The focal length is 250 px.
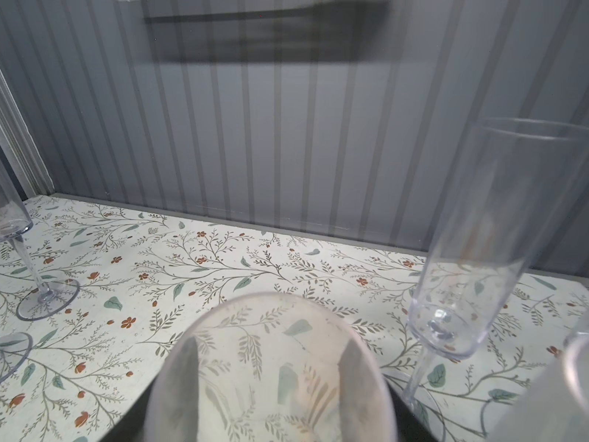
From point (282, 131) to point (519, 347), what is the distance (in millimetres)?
414

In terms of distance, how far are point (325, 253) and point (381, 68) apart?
0.276 metres

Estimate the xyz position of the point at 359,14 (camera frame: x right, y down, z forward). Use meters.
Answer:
(0.086, -0.258, 0.335)

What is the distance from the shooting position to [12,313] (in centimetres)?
30.1

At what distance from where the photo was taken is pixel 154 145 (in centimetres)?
49.9

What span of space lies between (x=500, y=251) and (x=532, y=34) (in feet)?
1.094

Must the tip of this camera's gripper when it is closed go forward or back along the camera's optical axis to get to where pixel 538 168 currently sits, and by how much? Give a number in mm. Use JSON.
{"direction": "forward", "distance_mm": 24}

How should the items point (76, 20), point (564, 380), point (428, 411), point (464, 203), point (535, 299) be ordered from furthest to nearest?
point (76, 20), point (535, 299), point (428, 411), point (464, 203), point (564, 380)

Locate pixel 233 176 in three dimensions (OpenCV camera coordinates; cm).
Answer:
(-12.7, -8.5, 49.5)

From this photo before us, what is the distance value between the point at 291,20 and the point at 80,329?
48.3 centimetres

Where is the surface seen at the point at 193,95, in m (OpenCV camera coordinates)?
(-0.186, -0.215, 0.430)

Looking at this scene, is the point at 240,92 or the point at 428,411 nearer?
the point at 428,411

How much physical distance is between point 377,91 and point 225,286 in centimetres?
35.2

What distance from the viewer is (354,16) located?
33.7 centimetres

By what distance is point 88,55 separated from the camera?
430 millimetres

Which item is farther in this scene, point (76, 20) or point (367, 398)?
point (76, 20)

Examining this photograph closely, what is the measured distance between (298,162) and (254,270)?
19.6cm

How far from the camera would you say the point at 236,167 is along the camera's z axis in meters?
0.482

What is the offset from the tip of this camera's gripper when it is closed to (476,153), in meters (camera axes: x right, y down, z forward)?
(0.101, -0.080, 0.038)

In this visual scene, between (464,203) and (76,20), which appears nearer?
(464,203)

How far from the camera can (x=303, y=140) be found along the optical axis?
1.415 ft

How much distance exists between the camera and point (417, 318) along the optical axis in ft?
0.610

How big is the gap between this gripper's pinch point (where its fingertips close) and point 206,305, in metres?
0.272

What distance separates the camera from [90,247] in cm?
42.0

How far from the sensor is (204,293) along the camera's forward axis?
352mm

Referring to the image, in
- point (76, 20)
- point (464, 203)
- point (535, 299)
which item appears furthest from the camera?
point (76, 20)

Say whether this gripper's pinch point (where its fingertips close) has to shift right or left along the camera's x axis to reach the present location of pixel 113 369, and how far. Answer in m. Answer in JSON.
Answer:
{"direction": "left", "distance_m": 0.188}
